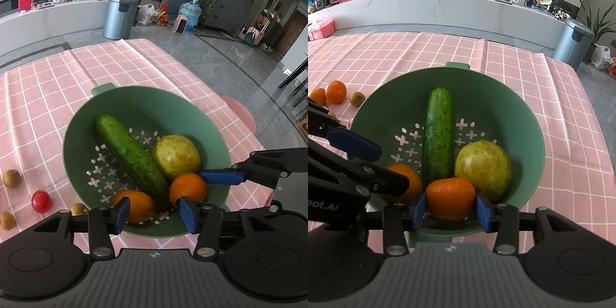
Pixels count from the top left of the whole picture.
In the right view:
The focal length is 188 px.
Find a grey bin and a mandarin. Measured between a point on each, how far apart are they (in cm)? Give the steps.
Grey bin: at (571, 43), depth ≈ 94.7 cm
Mandarin: at (450, 197), depth ≈ 13.5 cm
Difference in the image plane ≈ 115.4 cm
Depth difference = 94.7 - 13.5 = 81.2 cm
Total distance = √(difference in the image plane² + depth difference²) = √(115.4² + 81.2²) = 141.1 cm
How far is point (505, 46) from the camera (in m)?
0.419
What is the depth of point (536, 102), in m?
0.310
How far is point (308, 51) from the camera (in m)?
0.414
